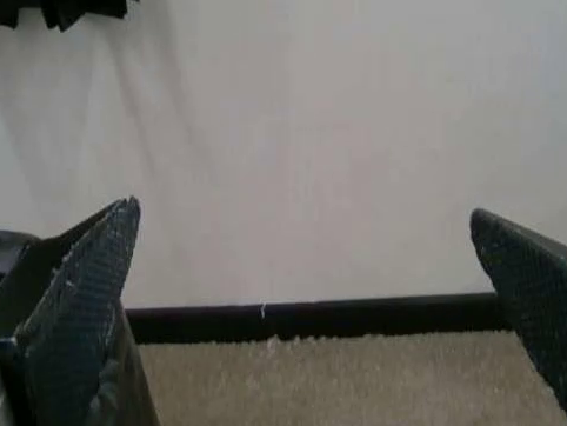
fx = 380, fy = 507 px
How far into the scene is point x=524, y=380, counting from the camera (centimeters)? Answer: 56.3 centimeters
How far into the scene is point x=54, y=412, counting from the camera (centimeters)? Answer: 7.2 centimeters
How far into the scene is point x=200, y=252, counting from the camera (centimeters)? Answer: 56.4 centimeters
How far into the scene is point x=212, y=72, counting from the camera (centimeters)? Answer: 46.3 centimeters
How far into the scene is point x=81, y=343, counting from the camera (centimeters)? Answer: 8.3 centimeters
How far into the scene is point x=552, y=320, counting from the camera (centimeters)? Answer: 9.6 centimeters
